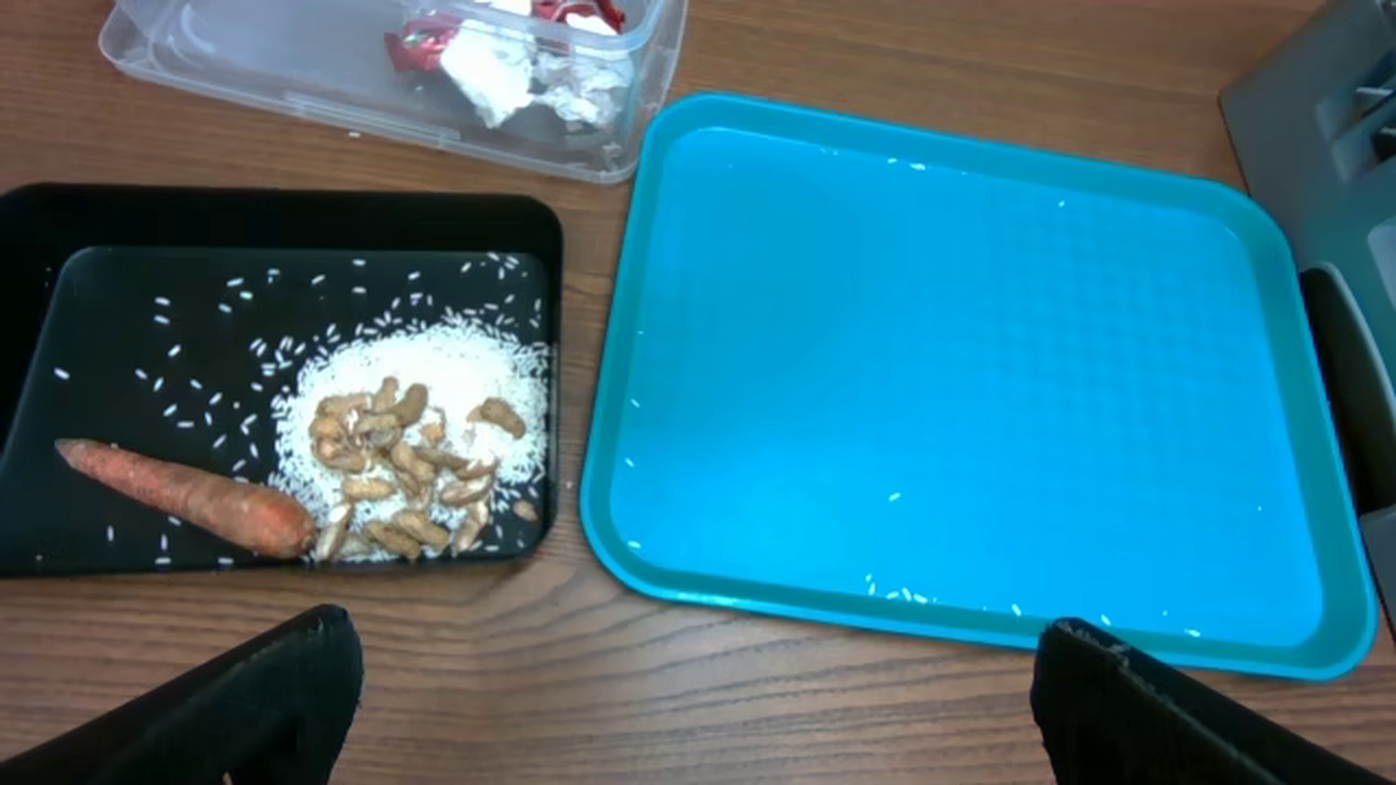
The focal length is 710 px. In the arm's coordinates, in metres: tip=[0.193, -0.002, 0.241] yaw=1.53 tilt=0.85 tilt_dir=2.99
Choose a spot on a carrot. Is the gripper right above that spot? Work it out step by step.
Carrot: pixel (188, 491)
Going straight down, the gripper lands at: (625, 668)
Offset right in the image ≈ -0.196 m
Offset up in the image ≈ 0.069 m
Image right, in the arm's axes = (cos(yaw), sin(yaw)) = (cos(1.53), sin(1.53)) = (0.041, 0.999)
Image up, in the arm's axes = (-sin(yaw), cos(yaw)) = (-0.999, 0.041)
Move = offset right × image right + offset up × image up = -0.196 × (0.041, 0.999) + 0.069 × (-0.999, 0.041) = (-0.077, -0.193) m
Target = tip + move = (0.193, -0.002) + (-0.077, -0.193) = (0.116, -0.195) m
Length of the move = √((-0.077)² + (-0.193)²) = 0.208 m
Lined up (within 0.02 m)? 0.208 ≥ 0.02, so no
